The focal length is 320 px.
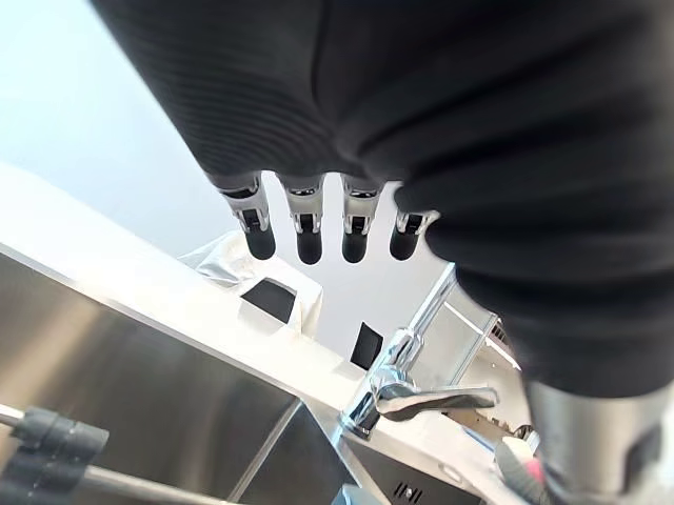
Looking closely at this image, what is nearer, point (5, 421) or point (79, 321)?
point (5, 421)

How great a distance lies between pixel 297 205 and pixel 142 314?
0.678 ft

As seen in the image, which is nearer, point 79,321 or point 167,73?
point 167,73

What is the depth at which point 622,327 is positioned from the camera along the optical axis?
0.205 ft

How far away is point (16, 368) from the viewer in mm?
218

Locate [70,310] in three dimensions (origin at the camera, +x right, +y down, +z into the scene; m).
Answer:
(-0.207, 0.038, 0.242)

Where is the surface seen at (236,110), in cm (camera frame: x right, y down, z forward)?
(-2.2, -3.1, 6.6)

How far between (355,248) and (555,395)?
113mm

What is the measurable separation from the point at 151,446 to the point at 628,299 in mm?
339

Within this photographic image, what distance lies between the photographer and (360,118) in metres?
0.06

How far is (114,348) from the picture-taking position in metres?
0.26

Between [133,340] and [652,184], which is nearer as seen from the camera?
[652,184]

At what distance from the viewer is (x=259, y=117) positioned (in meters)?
0.07

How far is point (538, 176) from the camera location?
51 mm

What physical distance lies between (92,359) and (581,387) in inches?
12.17

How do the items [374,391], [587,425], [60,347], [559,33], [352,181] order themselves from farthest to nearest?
[374,391] > [60,347] > [352,181] > [587,425] > [559,33]

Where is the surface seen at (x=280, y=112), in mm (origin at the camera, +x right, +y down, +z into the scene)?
(-13, -31, 66)

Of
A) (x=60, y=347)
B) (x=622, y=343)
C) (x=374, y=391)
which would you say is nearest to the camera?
(x=622, y=343)

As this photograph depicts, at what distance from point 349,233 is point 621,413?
12.7 cm

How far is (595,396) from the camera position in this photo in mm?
81

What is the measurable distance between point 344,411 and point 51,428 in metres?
0.34

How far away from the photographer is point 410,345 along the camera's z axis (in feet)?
1.44

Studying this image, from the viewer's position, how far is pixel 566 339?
6.7 centimetres
